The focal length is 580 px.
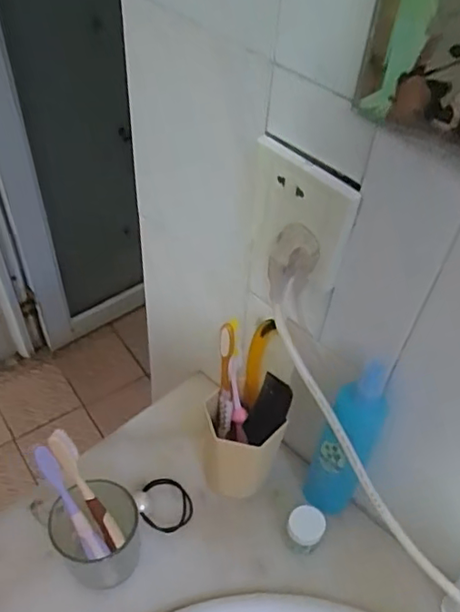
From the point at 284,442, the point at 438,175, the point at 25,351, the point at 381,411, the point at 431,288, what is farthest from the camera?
the point at 25,351

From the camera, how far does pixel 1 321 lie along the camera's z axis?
4.963 feet

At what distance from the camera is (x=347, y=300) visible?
44.5 centimetres

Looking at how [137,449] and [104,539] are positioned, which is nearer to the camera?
[104,539]

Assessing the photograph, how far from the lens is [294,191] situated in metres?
0.420

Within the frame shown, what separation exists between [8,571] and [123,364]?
3.710ft

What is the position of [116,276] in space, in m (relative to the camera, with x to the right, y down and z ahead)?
(-0.333, -0.083, 1.728)

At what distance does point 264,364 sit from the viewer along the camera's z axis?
501 millimetres

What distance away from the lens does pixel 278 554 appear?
1.747 feet

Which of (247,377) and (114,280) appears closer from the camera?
(247,377)

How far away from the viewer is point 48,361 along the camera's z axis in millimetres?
1587

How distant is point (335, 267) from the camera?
435 millimetres

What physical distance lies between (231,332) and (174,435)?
17.9 centimetres

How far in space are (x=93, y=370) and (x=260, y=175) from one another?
125.2 centimetres

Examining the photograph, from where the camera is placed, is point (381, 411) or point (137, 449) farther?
point (137, 449)

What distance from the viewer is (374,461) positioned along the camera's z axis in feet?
1.599

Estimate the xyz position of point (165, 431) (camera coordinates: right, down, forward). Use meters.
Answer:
(-0.070, 0.136, 0.617)

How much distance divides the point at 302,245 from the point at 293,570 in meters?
0.306

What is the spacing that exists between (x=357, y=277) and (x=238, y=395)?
0.581ft

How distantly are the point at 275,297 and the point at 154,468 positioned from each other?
0.802ft

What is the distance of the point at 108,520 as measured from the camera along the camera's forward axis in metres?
0.496

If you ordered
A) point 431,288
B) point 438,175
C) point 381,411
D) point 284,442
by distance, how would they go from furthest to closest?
point 284,442 → point 381,411 → point 431,288 → point 438,175

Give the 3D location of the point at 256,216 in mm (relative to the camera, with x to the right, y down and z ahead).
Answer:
(20, -67, 453)
